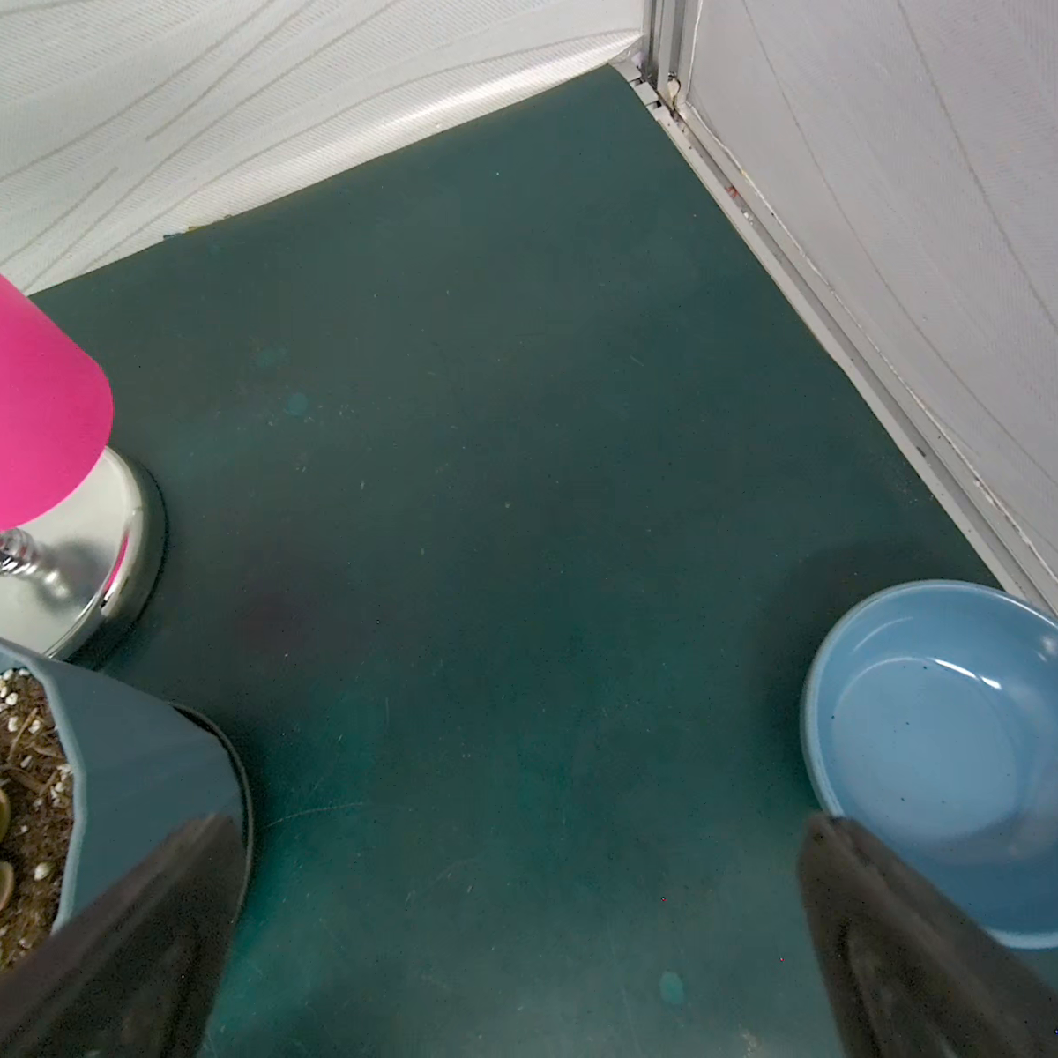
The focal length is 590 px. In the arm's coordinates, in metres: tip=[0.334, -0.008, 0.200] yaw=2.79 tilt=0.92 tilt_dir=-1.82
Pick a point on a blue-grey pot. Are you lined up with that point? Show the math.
Blue-grey pot: pixel (145, 777)
Going straight down, the gripper lands at: (561, 843)
Offset right in the image ~ -0.138 m
Offset up in the image ~ 0.019 m
Image right, in the arm's axes = (cos(yaw), sin(yaw)) = (cos(2.79), sin(2.79)) = (-0.939, 0.344)
Image up, in the arm's axes = (-sin(yaw), cos(yaw)) = (-0.344, -0.939)
Move = offset right * image right + offset up * image up = -0.138 * (-0.939, 0.344) + 0.019 * (-0.344, -0.939) = (0.123, -0.065) m
Target = tip + move = (0.334, -0.008) + (0.123, -0.065) = (0.457, -0.073) m
Length of the move = sqrt(0.123**2 + (-0.065)**2) = 0.139 m
Lined up (within 0.02 m)? 0.139 >= 0.02, so no
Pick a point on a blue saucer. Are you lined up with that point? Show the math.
Blue saucer: pixel (980, 759)
Going straight down, the gripper lands at: (561, 843)
Offset right in the image ~ 0.179 m
Offset up in the image ~ 0.032 m
Image right, in the arm's axes = (cos(yaw), sin(yaw)) = (cos(2.79), sin(2.79)) = (-0.939, 0.344)
Image up, in the arm's axes = (-sin(yaw), cos(yaw)) = (-0.344, -0.939)
Move = offset right * image right + offset up * image up = 0.179 * (-0.939, 0.344) + 0.032 * (-0.344, -0.939) = (-0.179, 0.032) m
Target = tip + move = (0.334, -0.008) + (-0.179, 0.032) = (0.155, 0.024) m
Length of the move = sqrt((-0.179)**2 + 0.032**2) = 0.182 m
Lined up (within 0.02 m)? 0.182 >= 0.02, so no
